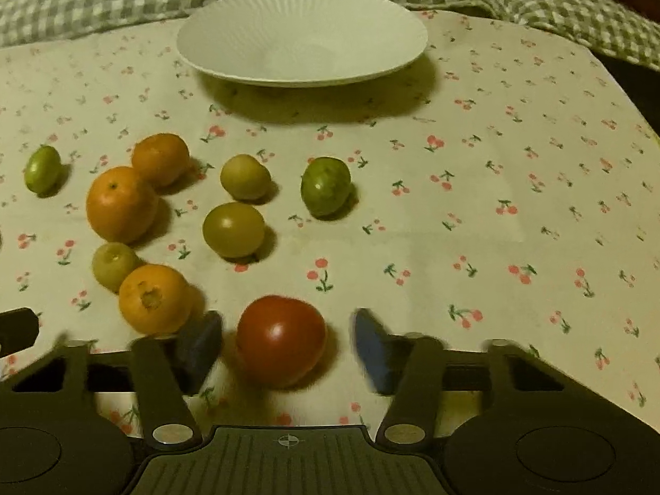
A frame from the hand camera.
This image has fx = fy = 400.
**From the camera, which is not to the right of the other, the pale yellow-green fruit at pixel column 114, row 263 or the yellowish fruit at pixel column 244, row 176?**
the pale yellow-green fruit

**After a horizontal flip of the image, would the green fruit at pixel column 326, row 186 sit on the right side of the large orange at pixel column 122, row 205?**
no

**Which side of centre would the large orange at pixel column 122, row 205 appear on in a copy of this photo wrongly mirrored left-to-right twice, left or right?**
left

**Once the picture is given a quarter turn to the right, is the pale yellow-green fruit at pixel column 114, row 263 positioned higher or lower than the yellowish fruit at pixel column 244, row 176?**
higher

